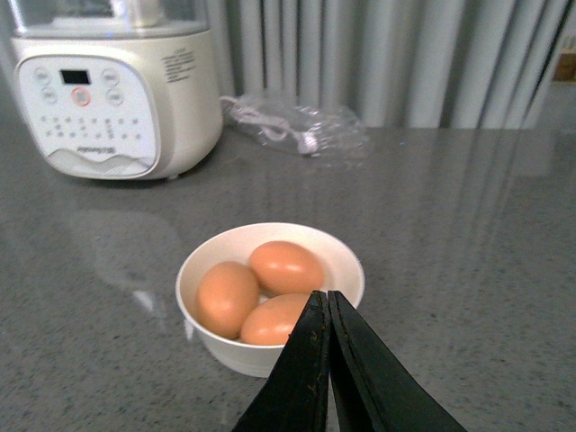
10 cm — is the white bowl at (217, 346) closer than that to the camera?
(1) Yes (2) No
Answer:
(2) No
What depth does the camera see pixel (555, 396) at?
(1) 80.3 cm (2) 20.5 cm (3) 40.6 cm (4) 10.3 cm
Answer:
(2) 20.5 cm
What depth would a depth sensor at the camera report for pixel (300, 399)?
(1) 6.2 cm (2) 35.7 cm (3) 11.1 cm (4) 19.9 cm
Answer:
(1) 6.2 cm
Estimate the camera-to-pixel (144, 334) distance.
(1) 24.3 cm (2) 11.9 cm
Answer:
(1) 24.3 cm
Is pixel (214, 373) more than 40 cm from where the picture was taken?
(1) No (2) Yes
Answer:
(1) No
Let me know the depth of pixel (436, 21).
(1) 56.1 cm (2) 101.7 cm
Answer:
(1) 56.1 cm
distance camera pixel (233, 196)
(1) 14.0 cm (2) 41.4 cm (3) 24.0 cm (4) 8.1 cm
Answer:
(2) 41.4 cm
